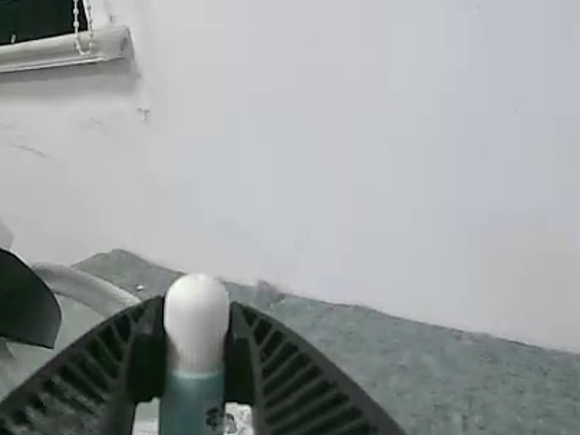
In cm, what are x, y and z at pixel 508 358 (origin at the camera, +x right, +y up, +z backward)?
(16.7, -10.7, -51.9)

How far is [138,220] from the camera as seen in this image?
80.3cm

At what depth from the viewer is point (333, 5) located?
21.29 inches

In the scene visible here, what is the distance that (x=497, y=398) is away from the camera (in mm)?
477

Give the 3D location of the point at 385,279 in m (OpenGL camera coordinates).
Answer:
(0.088, -0.057, -0.614)

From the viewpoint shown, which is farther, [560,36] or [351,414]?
[560,36]

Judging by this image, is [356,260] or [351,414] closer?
[351,414]

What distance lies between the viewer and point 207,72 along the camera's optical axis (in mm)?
648

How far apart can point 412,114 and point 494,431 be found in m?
0.24

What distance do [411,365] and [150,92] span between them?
0.40 meters

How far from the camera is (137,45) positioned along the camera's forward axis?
0.69 metres

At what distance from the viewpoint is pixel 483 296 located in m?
0.56

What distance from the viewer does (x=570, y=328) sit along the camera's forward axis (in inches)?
20.86

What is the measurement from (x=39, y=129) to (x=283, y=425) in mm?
843

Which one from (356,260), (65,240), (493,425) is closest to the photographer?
(493,425)

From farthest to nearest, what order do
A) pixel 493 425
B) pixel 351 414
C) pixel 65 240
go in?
pixel 65 240 → pixel 493 425 → pixel 351 414

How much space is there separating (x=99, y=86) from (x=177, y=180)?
0.493 feet

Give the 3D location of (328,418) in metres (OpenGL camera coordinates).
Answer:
(0.005, -0.029, -0.097)

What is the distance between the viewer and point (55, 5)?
812 mm

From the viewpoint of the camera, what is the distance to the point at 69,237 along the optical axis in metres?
0.91

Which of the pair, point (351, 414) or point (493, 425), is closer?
point (351, 414)

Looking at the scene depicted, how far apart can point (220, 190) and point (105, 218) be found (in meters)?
0.22

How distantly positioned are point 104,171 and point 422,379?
489mm
